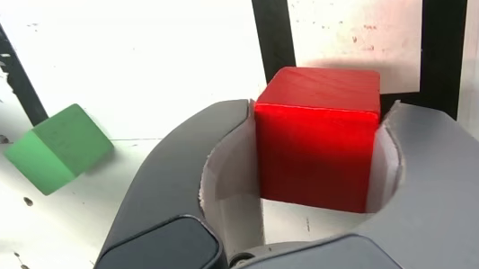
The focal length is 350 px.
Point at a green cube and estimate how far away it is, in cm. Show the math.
Location: (65, 145)
Edges: (25, 176), (93, 122)
Apparent size = sqrt((93 - 25)^2 + (176 - 122)^2) = 87 px
Real size ≈ 5.6 cm
Distance = focal length * real size / apparent size = 350 * 5.6 / 87 = 22.5 cm
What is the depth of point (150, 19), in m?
0.196
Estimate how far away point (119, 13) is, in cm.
19.9
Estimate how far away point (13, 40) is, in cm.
22.9
